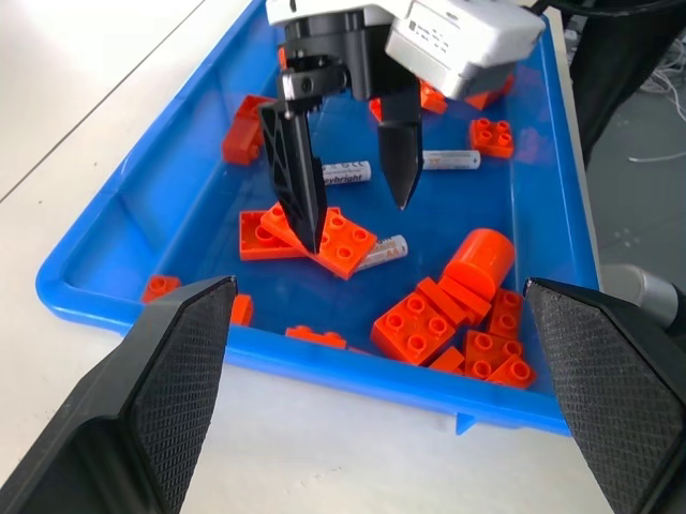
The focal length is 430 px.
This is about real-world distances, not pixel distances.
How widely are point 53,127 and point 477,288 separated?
1.011 ft

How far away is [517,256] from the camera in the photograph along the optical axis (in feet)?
0.827

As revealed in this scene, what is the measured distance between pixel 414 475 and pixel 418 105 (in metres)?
0.177

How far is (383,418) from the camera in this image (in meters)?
0.202

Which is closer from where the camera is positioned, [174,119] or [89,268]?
[89,268]

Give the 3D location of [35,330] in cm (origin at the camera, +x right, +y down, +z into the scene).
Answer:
(-15.5, 3.5, 21.0)

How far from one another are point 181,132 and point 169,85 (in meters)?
0.134

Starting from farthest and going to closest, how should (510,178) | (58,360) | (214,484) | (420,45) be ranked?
1. (510,178)
2. (58,360)
3. (214,484)
4. (420,45)

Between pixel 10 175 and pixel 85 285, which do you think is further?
pixel 10 175

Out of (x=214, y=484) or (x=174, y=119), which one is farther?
(x=174, y=119)

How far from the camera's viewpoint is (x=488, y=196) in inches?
11.21

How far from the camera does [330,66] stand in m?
0.170

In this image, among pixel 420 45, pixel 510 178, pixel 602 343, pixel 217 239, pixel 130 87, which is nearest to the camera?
pixel 602 343

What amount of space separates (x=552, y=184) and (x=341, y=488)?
192 millimetres

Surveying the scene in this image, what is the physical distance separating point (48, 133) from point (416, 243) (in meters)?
0.267

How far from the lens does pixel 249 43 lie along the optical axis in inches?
11.81

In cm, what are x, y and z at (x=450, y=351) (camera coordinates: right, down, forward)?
(5.3, 4.4, 20.6)

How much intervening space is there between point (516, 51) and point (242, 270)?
0.552 feet

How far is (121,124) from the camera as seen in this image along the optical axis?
305mm

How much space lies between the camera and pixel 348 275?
0.225 m

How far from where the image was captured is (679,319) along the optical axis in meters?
0.387

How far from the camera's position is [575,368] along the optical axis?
0.265 ft

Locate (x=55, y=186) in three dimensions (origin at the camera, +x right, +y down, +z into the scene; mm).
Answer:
(-183, -48, 265)
